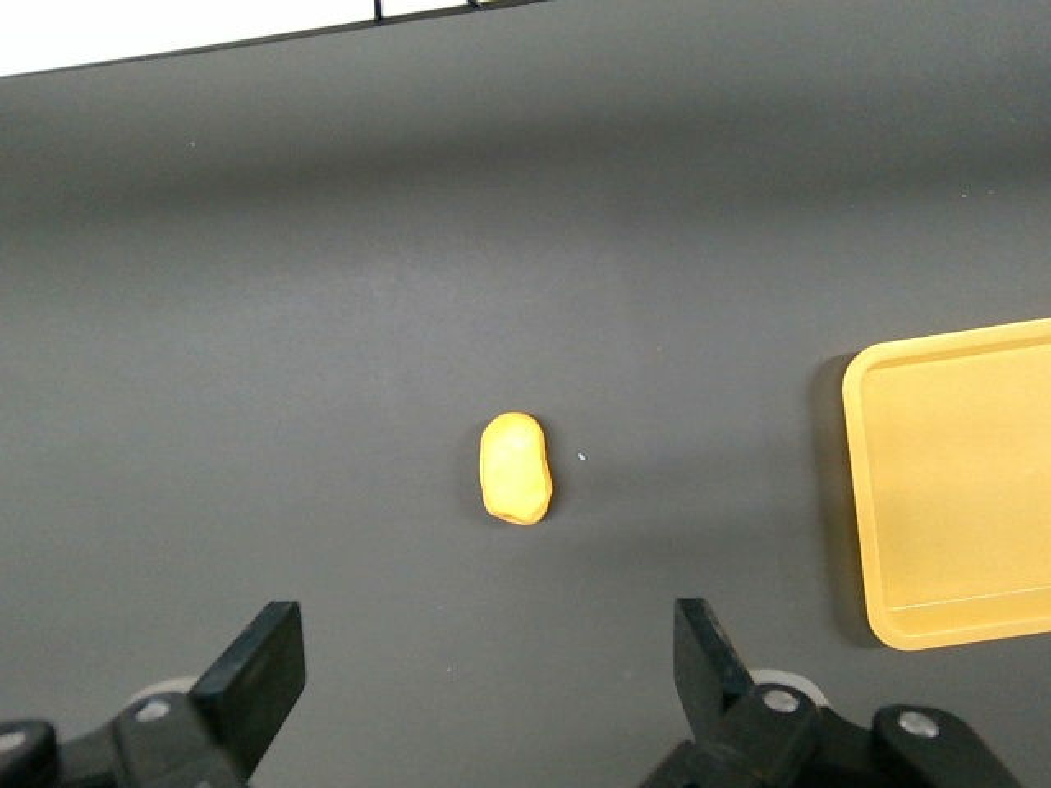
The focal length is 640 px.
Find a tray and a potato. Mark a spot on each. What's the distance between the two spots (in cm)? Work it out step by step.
Tray: at (961, 476), depth ≈ 55.3 cm
Potato: at (518, 468), depth ≈ 50.7 cm
Gap in the image plane ≈ 38.8 cm
Depth gap = 55.3 − 50.7 = 4.6 cm
Total distance = √(gap in the image plane² + depth gap²) = √(38.8² + 4.6²) = 39.1 cm
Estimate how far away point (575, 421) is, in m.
0.557
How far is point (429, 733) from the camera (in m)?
0.579
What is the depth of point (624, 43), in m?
0.534
